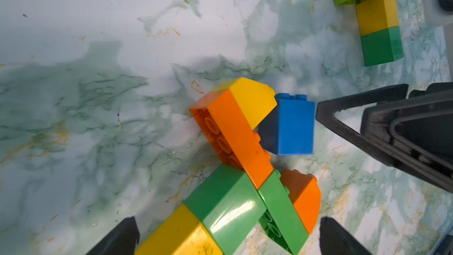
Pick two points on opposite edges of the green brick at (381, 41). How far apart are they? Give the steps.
Physical size ≈ 3.8 cm
Edge pixels: (379, 31), (385, 62)
Size in the image = √((385 - 379)² + (62 - 31)²) = 32 px
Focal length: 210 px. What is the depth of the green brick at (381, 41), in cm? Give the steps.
Depth = focal length × physical size / size in the image = 210 × 3.8 / 32 = 24.9 cm
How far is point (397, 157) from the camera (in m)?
0.123
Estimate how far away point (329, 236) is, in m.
0.087
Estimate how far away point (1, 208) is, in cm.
10.1
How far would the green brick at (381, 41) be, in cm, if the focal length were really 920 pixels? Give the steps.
Depth = focal length × physical size / size in the image = 920 × 3.8 / 32 = 109.2 cm
